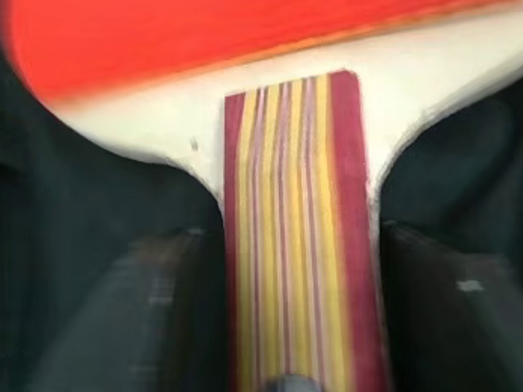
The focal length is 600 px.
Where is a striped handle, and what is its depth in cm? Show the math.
Pixel: (300, 318)
Edges: (231, 306), (379, 306)
Size in the image = 379 - 231 = 148 px
Real size ~ 2.3 cm
Distance from the camera = focal length * real size / size in the image = 600 * 2.3 / 148 = 9.3 cm
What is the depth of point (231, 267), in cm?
9.7
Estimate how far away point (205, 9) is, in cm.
12.4
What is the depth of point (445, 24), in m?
0.107
